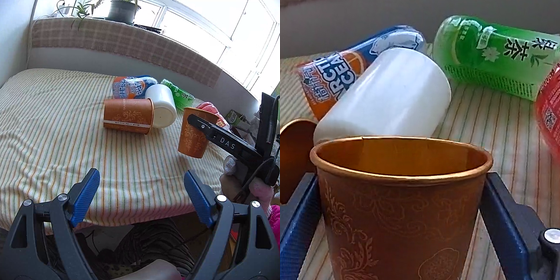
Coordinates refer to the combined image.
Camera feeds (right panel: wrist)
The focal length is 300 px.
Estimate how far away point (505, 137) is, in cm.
22.8
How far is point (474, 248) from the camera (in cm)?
16.2
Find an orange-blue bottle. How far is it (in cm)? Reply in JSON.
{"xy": [349, 69], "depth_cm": 26.7}
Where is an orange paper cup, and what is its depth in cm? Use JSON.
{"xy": [402, 244], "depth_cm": 8.6}
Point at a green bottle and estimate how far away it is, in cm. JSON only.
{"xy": [499, 55], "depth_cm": 24.3}
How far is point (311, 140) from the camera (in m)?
0.21
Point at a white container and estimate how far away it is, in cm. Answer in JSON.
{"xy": [387, 98], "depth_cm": 19.2}
